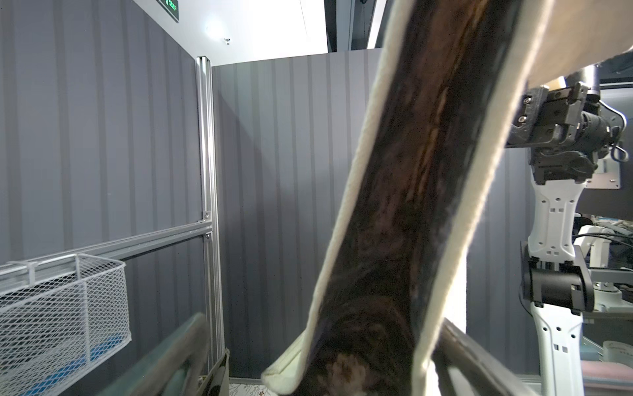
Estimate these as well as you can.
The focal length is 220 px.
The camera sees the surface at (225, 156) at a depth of 71 cm.
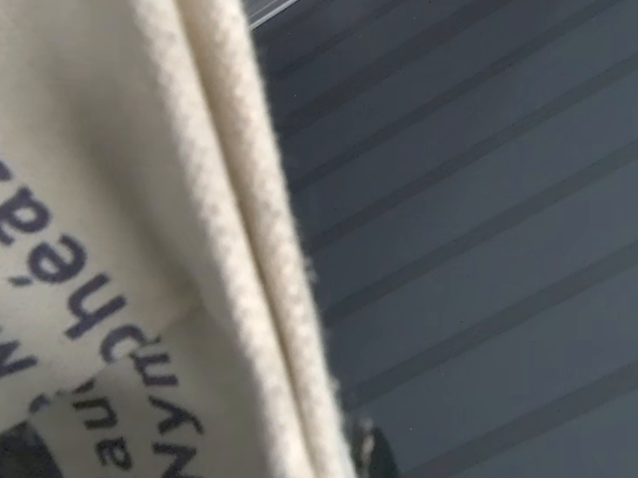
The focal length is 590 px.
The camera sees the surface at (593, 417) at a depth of 36 cm.
